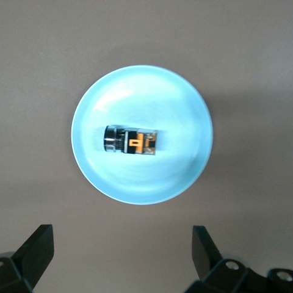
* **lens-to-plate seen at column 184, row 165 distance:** 33.2 cm
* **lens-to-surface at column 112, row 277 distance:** 37.3 cm
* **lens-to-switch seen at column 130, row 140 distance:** 29.4 cm
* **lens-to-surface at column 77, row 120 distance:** 30.9 cm
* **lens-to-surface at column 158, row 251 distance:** 36.4 cm
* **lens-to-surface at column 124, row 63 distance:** 31.2 cm
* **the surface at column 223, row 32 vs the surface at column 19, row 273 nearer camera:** the surface at column 19, row 273
